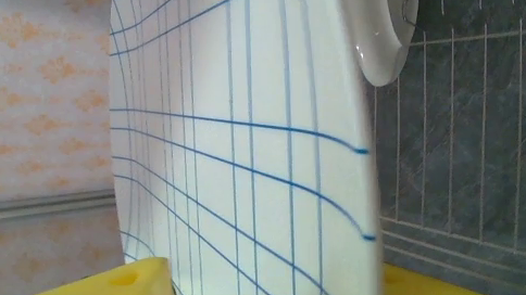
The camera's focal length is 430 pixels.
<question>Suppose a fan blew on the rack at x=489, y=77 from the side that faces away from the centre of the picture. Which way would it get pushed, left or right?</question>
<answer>left</answer>
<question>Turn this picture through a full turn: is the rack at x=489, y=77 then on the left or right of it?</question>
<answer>right</answer>
